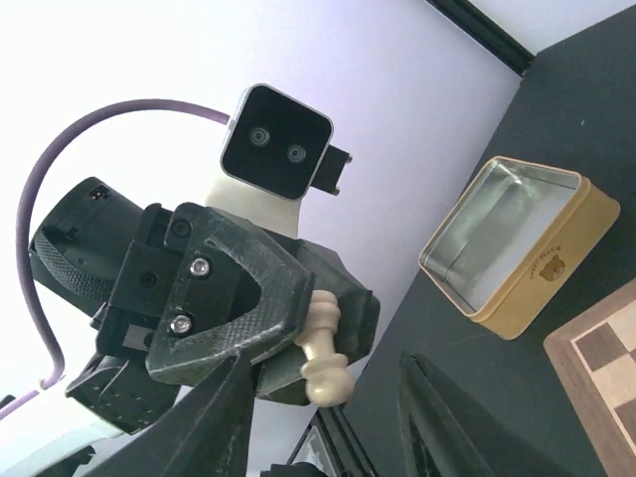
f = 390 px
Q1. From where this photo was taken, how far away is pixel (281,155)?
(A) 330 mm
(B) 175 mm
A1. (B) 175 mm

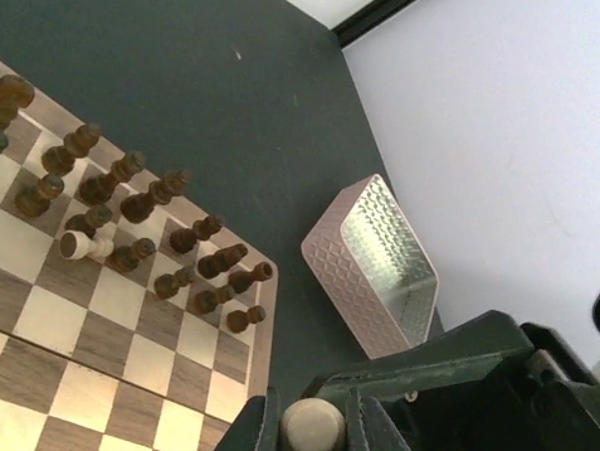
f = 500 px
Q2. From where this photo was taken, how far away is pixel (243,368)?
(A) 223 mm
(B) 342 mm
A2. (B) 342 mm

